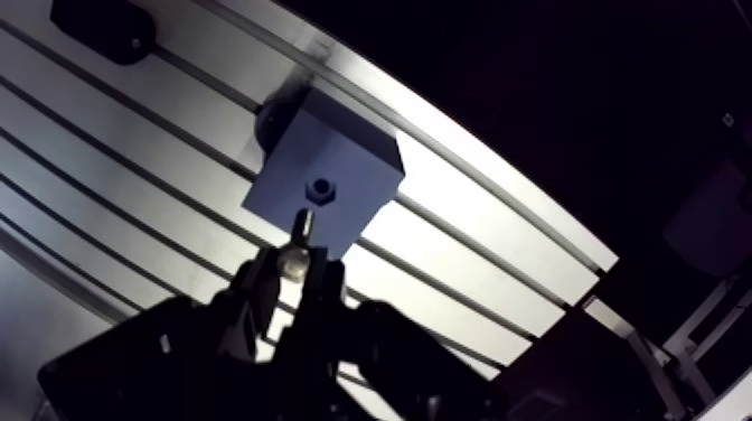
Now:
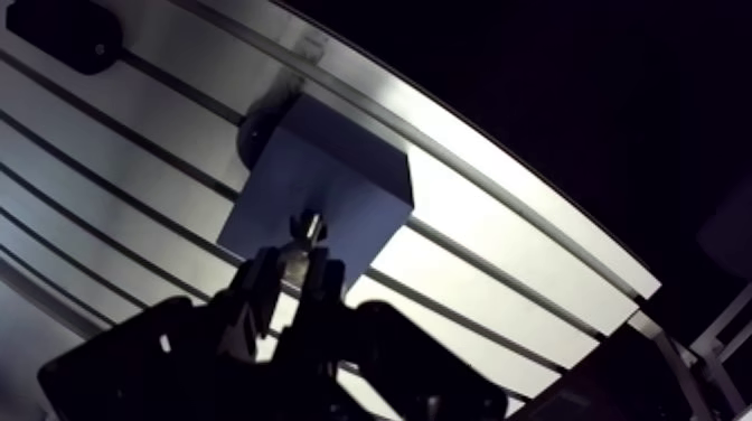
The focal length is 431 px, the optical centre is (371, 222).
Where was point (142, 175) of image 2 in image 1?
[164, 155]
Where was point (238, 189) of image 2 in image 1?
[256, 170]
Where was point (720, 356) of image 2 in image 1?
[693, 355]
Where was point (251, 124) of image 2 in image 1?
[267, 112]
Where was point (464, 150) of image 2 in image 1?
[445, 137]
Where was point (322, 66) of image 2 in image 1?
[329, 65]
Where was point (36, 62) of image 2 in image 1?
[68, 51]
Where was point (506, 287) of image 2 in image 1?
[480, 258]
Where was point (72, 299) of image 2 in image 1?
[82, 276]
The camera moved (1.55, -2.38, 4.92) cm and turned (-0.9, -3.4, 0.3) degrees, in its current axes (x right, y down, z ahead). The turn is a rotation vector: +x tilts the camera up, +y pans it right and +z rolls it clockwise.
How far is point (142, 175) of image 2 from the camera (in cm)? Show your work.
Same point in image 1: (164, 155)
Lens distortion: too large to triangulate
Depth by eye ≈ 27.3 cm
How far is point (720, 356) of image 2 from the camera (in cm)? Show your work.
Same point in image 1: (693, 355)
Lens distortion: too large to triangulate
Depth by eye ≈ 174.9 cm
